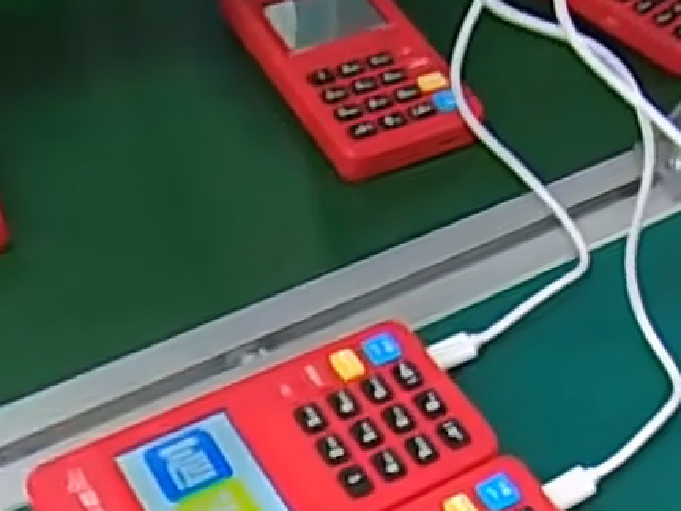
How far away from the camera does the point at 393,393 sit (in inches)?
15.45

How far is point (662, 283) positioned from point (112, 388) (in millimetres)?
206

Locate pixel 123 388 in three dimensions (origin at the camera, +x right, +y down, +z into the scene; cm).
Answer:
(-7.7, 4.9, 43.4)

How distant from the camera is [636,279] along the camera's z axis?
16.61 inches

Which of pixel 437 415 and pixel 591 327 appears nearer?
pixel 437 415

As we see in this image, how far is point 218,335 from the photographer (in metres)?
0.452

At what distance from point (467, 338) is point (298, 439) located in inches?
3.02

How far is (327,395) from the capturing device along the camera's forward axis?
0.392 metres

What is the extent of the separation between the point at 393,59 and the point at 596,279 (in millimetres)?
147

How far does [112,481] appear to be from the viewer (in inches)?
14.38

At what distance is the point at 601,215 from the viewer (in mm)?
467

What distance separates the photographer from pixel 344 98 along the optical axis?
0.510m

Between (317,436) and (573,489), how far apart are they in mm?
86

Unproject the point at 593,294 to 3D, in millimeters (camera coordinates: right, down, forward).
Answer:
(98, 15, 445)

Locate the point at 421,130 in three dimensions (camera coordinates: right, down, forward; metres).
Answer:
(0.034, -0.052, 0.487)

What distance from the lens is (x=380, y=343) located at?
40.7 centimetres

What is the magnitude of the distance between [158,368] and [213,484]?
0.081 meters

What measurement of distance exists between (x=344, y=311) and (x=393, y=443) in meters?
0.085

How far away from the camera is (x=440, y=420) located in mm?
385
